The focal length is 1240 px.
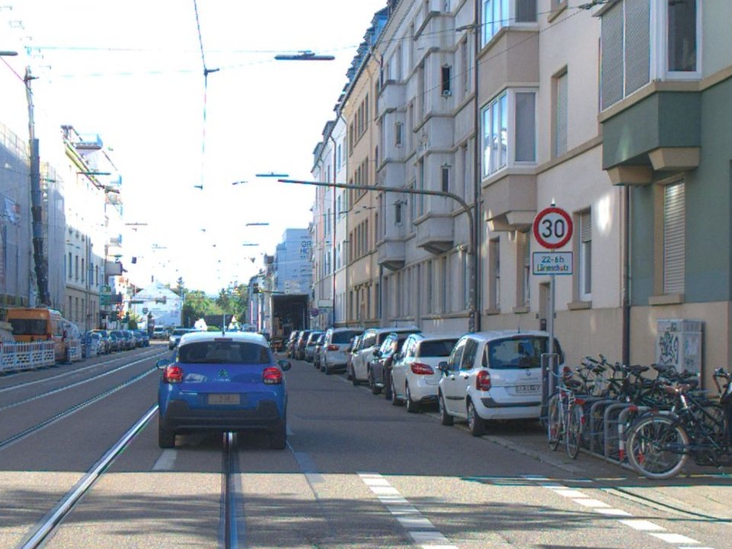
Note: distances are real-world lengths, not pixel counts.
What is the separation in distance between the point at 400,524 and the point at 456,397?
11.4 m

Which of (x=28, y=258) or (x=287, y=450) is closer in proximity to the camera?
(x=287, y=450)

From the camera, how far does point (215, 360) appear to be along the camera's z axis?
608 inches

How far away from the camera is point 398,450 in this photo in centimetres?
1585

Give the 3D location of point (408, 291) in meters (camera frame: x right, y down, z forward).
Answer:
(1.82, 0.72, 53.92)

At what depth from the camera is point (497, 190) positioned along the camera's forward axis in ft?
109

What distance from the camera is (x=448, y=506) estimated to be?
10704 millimetres

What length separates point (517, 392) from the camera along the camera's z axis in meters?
19.3

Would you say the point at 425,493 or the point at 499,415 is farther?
the point at 499,415

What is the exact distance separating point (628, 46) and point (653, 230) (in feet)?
10.6

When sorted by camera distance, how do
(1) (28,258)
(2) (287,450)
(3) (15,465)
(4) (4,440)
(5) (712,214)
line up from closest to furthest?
(3) (15,465)
(2) (287,450)
(4) (4,440)
(5) (712,214)
(1) (28,258)

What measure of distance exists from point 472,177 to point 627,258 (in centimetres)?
1585

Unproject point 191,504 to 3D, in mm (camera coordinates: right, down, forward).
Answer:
(-1524, 1915, 10691)

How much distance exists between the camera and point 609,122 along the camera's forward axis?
77.2ft

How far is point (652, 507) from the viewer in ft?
36.0

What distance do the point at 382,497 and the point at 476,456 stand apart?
4237 millimetres

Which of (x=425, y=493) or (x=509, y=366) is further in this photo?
(x=509, y=366)

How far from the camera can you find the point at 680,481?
1283 centimetres

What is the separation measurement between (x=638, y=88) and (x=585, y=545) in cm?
1415

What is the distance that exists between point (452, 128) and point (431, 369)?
19505mm

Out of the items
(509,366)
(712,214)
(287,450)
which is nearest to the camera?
(287,450)

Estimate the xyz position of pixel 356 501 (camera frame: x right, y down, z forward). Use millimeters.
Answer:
(-87, 1903, 10878)

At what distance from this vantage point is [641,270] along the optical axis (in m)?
24.0
